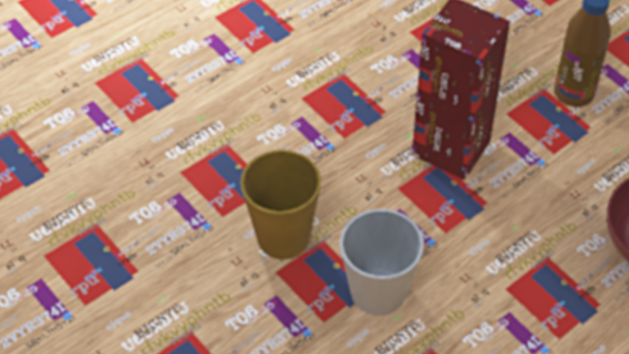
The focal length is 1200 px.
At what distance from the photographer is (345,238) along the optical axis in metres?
1.22

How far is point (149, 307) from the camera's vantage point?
1.28 m

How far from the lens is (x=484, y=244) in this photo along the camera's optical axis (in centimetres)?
132.1

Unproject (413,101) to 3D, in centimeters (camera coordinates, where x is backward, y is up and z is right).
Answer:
(-144.6, 9.0, 11.9)

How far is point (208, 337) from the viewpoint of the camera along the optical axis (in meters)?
1.26

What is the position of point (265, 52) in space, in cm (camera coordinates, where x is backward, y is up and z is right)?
(-149.6, 15.3, -6.0)

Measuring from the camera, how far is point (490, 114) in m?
1.34

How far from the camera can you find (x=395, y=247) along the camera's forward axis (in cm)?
126.8

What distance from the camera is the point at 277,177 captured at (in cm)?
129.7

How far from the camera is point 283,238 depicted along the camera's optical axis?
49.97 inches

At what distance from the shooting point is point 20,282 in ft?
4.27
